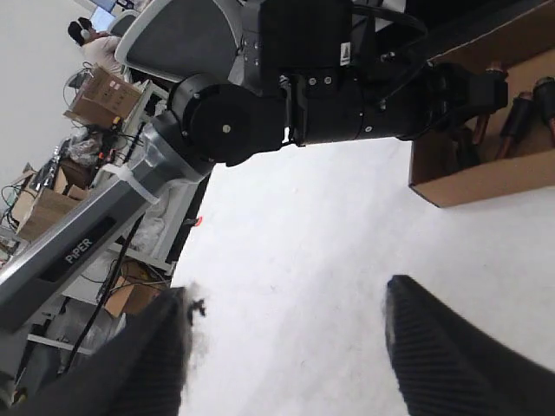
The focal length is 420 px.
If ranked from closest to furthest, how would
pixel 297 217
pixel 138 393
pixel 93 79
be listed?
pixel 138 393, pixel 297 217, pixel 93 79

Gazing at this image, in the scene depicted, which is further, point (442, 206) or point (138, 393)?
point (442, 206)

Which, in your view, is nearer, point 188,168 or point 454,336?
point 454,336

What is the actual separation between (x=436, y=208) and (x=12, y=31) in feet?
12.343

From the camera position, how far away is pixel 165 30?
117.8 cm

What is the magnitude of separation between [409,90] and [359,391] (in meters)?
0.264

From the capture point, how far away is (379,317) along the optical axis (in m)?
0.404

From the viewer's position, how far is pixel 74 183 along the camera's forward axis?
221.5 cm

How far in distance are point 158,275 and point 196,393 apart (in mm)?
1959

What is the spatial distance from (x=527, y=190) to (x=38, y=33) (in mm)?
3813

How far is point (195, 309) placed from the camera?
2.203 feet

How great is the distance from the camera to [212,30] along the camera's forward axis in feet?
3.888

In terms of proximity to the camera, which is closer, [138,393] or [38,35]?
[138,393]

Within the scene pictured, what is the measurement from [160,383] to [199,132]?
209 mm

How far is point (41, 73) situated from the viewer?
129.93 inches

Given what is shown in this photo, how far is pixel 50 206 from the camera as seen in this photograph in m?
2.115

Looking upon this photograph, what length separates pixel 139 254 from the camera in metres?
2.360

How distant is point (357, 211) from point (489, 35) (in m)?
0.221

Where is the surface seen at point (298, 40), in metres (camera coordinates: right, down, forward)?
(0.011, -0.095, 0.272)

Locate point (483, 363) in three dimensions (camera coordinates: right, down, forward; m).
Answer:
(0.036, 0.031, 0.077)

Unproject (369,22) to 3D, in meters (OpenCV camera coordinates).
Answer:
(0.058, -0.110, 0.283)

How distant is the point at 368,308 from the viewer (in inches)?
16.43

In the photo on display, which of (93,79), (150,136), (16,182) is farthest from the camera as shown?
(16,182)
